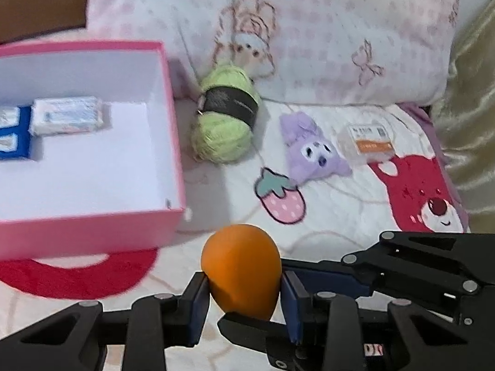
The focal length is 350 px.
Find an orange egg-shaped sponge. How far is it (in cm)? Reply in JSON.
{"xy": [241, 262], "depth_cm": 15.0}
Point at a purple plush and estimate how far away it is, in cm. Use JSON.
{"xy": [313, 156], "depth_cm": 45.3}
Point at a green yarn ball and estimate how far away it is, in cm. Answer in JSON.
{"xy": [221, 137], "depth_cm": 39.2}
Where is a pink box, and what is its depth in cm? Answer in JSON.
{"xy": [108, 189], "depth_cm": 37.4}
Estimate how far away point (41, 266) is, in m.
0.31
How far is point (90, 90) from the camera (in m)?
0.39
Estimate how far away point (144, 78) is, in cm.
39.3
